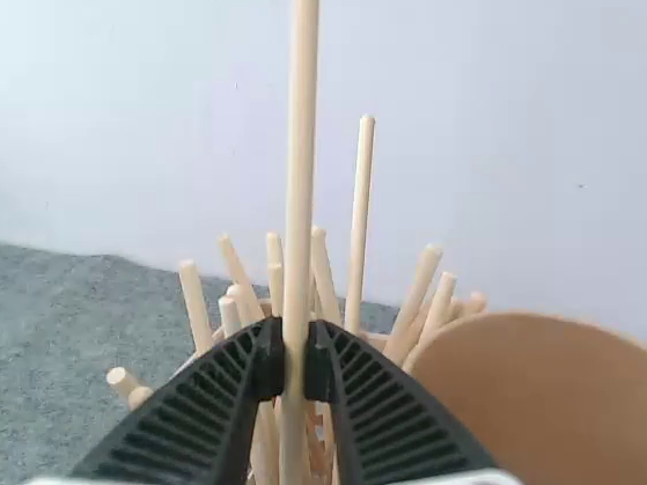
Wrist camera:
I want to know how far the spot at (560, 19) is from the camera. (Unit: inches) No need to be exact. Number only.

13

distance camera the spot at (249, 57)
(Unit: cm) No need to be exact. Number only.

39

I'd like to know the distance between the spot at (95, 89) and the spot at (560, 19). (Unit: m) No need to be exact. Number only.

0.36

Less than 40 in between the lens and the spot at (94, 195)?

yes

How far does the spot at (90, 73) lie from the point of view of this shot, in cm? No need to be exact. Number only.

43

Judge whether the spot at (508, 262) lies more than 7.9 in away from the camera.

yes

